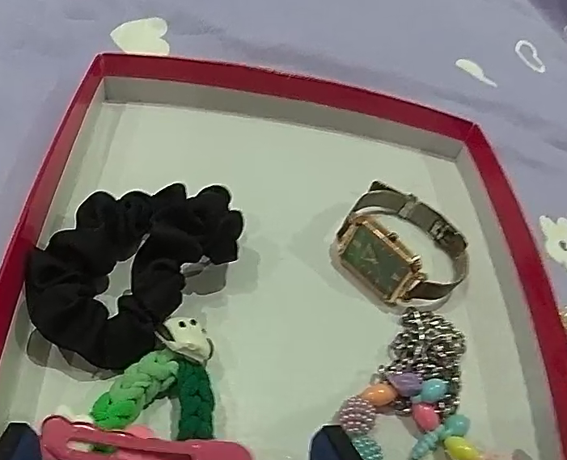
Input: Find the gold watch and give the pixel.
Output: (393, 259)
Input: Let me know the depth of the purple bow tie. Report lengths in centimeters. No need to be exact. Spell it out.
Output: not in view
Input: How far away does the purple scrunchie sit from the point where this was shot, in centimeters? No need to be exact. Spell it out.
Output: no purple scrunchie visible
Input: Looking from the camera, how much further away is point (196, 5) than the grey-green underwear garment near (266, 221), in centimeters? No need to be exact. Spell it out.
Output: not in this picture
